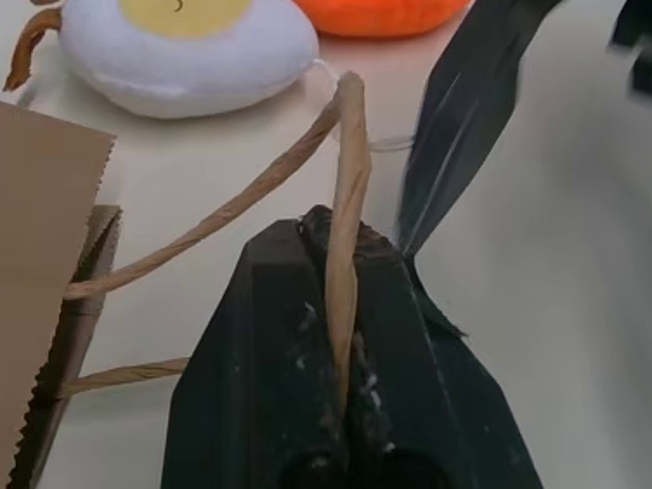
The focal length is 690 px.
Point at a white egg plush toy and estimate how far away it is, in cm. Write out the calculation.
Location: (177, 40)
Edges: (19, 40), (316, 40)
Size in the image = 316 - 19 = 297 px
Actual size ~ 11.0 cm
Depth = focal length * actual size / size in the image = 690 * 11.0 / 297 = 25.6 cm
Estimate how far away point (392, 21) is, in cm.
27.8
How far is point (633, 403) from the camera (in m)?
0.166
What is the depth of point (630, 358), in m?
0.175
